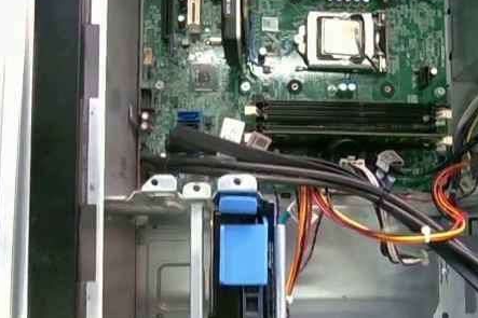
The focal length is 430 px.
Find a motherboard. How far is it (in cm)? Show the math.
Position in the image: (314, 52)
Edge pixels: (141, 54), (446, 54)
Apparent size = 446 − 141 = 305 px
Actual size ≈ 24.5 cm
Distance = focal length × actual size ÷ apparent size = 430 × 24.5 ÷ 305 = 34.5 cm
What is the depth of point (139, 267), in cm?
33.5
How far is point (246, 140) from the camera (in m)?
0.301
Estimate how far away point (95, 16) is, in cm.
18.0
